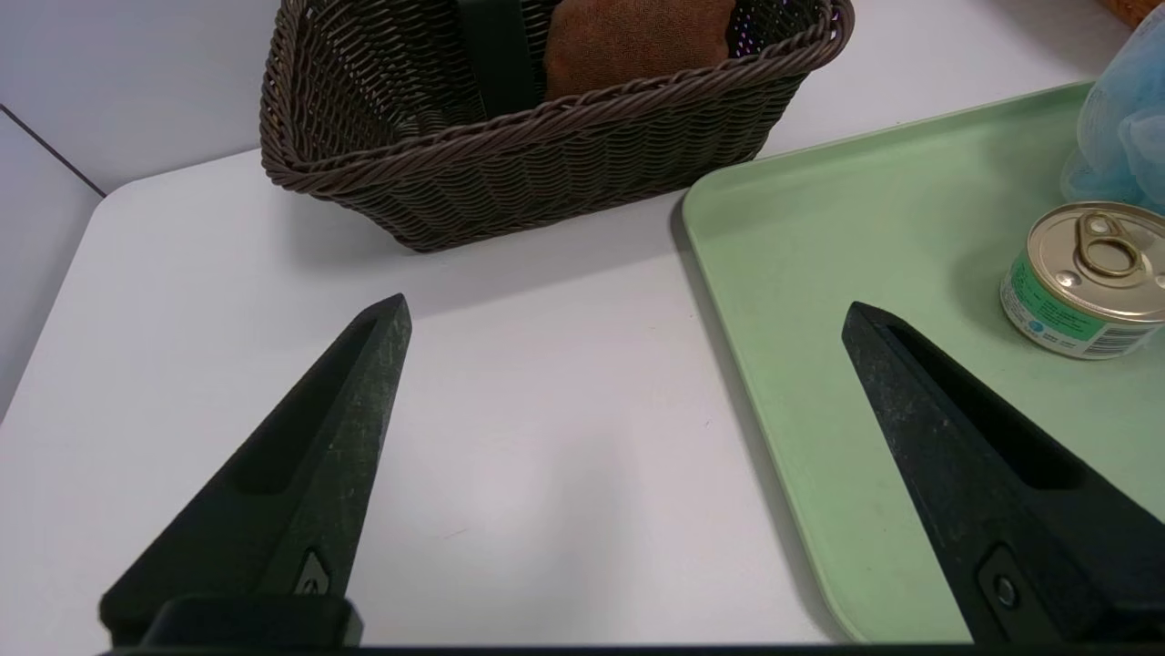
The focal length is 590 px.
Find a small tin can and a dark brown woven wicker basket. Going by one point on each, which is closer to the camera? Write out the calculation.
Small tin can: pixel (1081, 290), depth ≈ 24.7 cm
Dark brown woven wicker basket: pixel (366, 39), depth ≈ 39.3 cm
Compare the depths: 24.7 < 39.3
Closer to the camera: small tin can
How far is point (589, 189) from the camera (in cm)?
34.3
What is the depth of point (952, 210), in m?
0.323
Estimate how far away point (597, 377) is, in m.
0.304
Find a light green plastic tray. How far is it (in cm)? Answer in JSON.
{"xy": [884, 217], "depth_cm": 32.8}
